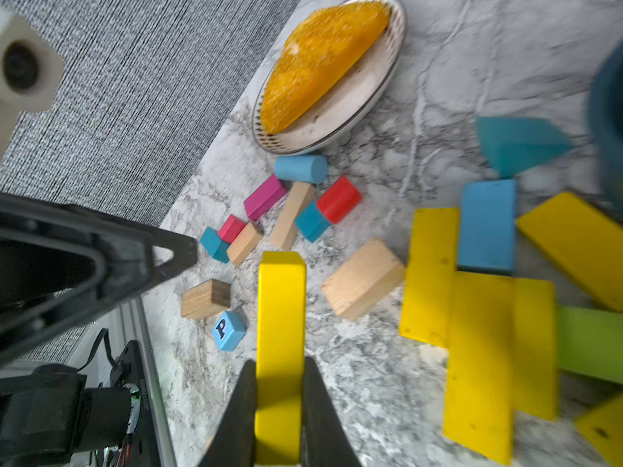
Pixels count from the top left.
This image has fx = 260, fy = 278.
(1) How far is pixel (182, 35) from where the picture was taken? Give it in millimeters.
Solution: 446 mm.
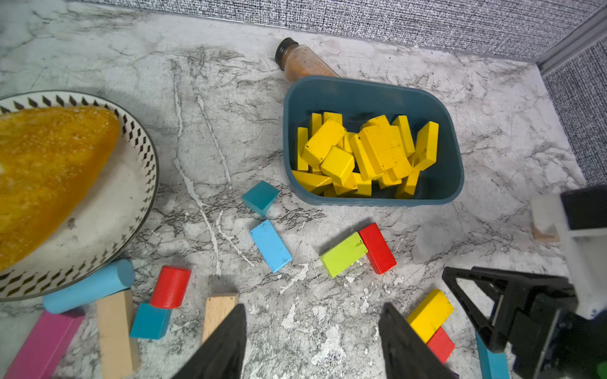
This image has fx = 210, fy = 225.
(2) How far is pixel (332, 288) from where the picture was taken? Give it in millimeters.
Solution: 271 mm.
